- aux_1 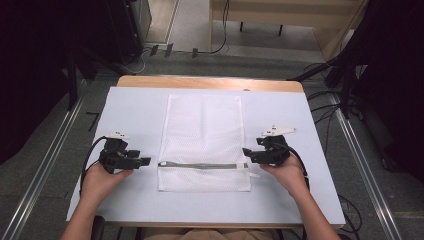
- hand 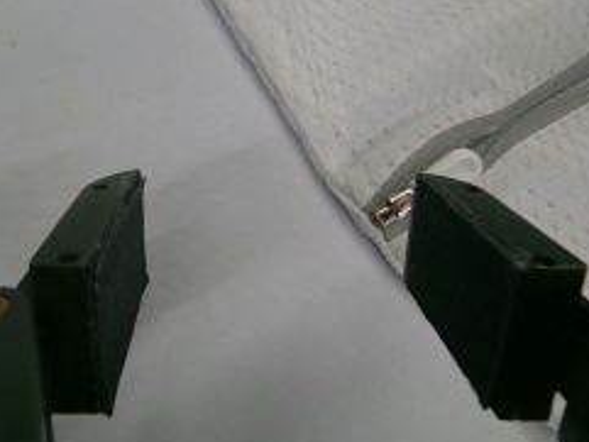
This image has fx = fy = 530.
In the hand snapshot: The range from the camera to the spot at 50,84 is 12.8 centimetres.
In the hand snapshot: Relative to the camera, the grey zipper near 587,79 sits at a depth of 20.3 centimetres.
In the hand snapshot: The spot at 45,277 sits 6.6 centimetres from the camera.
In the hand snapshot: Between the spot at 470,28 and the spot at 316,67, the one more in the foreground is the spot at 316,67.
